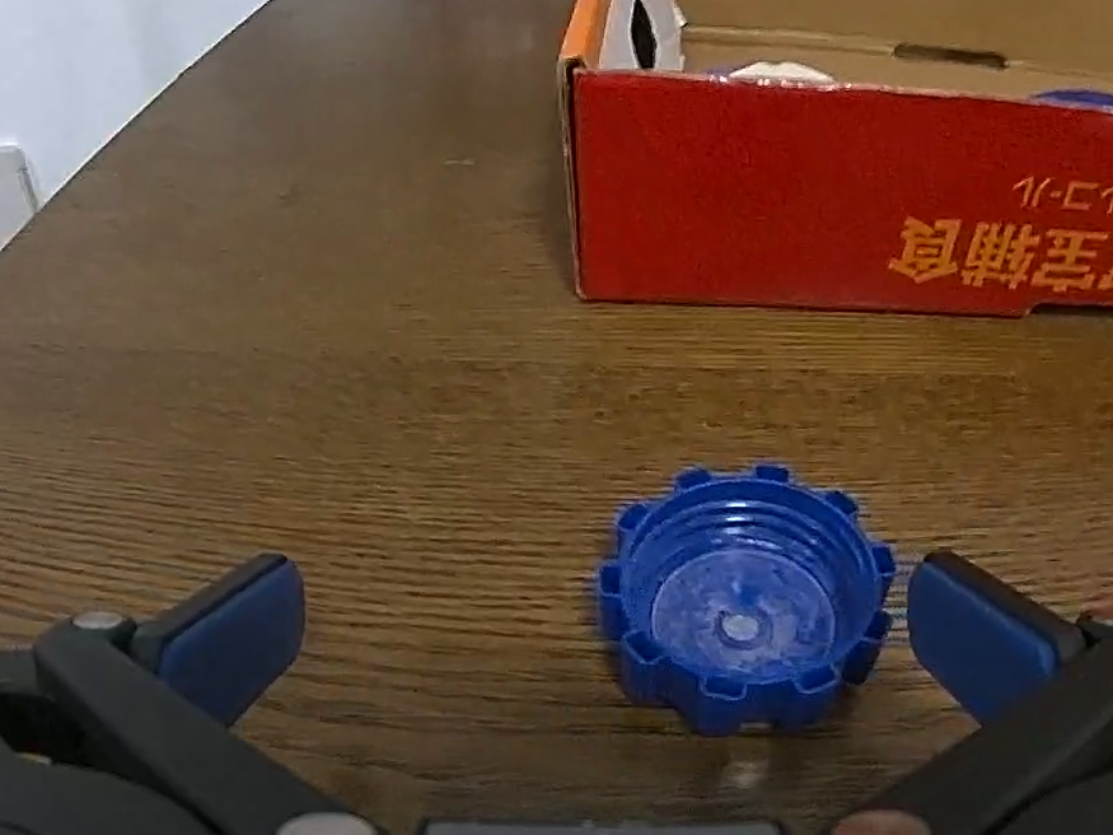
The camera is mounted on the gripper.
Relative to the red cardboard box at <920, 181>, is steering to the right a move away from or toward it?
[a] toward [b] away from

a

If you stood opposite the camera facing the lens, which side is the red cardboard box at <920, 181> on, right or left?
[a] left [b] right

a

